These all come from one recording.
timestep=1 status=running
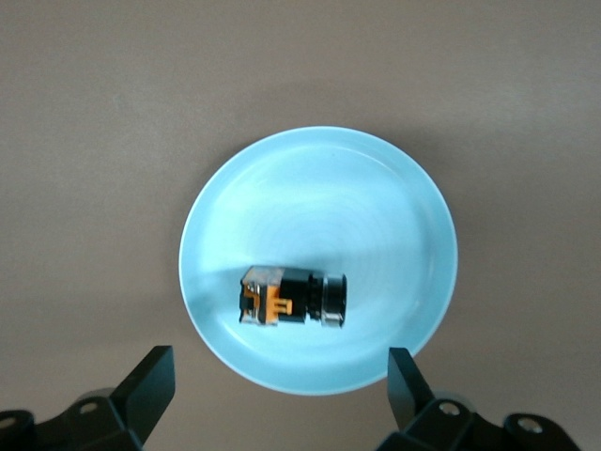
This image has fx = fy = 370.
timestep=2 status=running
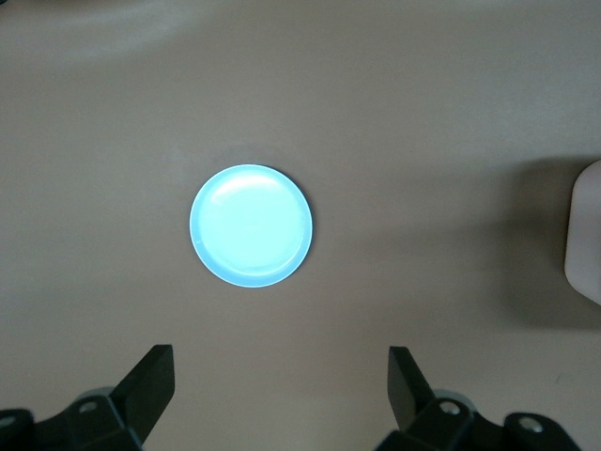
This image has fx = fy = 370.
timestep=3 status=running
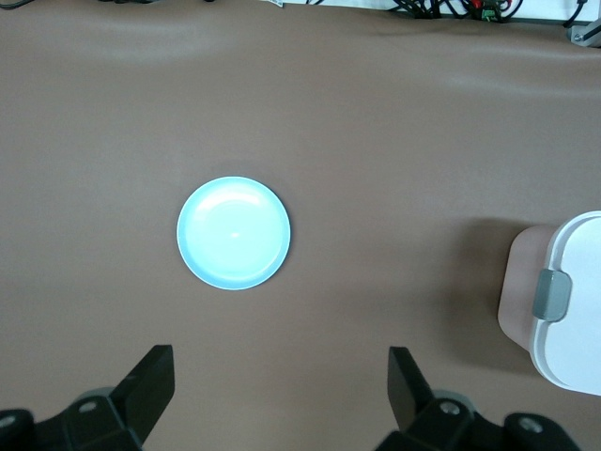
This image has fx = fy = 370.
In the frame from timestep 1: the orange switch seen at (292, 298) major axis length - 2.6 in
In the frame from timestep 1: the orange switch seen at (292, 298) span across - 1.4 in
